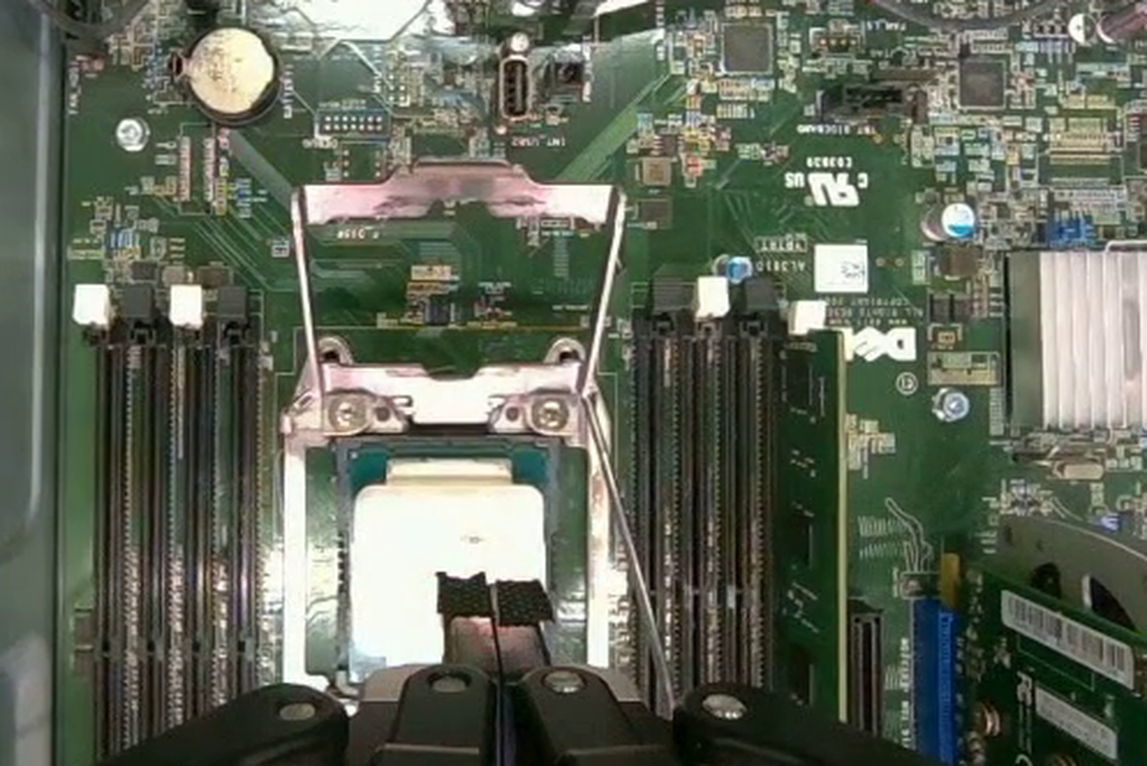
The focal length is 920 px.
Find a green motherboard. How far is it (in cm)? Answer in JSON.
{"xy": [819, 177], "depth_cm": 22.0}
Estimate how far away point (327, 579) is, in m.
0.212
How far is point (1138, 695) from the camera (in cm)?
15.4
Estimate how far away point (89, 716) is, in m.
0.210
